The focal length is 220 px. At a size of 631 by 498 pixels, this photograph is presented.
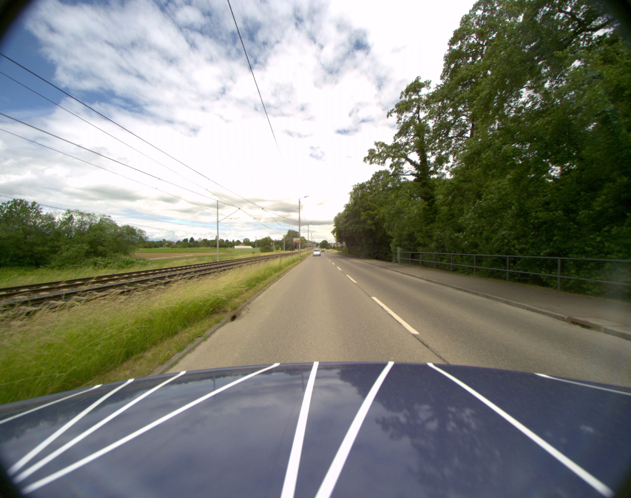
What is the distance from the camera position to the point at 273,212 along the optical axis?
31.1 metres

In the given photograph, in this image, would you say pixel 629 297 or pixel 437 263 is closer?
pixel 629 297

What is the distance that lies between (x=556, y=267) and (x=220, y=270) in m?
19.6

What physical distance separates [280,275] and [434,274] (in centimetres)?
958

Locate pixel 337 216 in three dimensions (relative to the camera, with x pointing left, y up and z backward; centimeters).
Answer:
(-369, 622, -3897)

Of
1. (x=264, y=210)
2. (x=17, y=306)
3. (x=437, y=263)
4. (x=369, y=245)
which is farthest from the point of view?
(x=369, y=245)

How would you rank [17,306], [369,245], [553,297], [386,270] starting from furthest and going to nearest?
[369,245] → [386,270] → [553,297] → [17,306]

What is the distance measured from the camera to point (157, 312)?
12.3 feet

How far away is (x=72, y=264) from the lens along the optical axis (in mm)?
30454

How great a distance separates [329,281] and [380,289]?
2.83 m

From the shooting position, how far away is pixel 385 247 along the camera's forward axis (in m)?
33.6

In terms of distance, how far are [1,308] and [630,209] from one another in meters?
19.2

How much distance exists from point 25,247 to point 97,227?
292 inches

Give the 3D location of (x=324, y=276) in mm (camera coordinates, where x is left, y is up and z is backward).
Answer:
(-476, -1521, -13330)

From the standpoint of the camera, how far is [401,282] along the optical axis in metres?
11.4

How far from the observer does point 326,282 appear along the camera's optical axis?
11108mm

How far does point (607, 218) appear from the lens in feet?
21.1

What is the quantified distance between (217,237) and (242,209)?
519cm

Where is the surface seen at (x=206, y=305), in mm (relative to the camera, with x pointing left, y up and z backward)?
(2473, -1214, -4954)

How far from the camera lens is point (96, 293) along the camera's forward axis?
8371 mm

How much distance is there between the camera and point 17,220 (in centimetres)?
2879

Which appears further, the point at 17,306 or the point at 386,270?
the point at 386,270

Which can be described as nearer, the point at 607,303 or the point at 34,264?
the point at 607,303
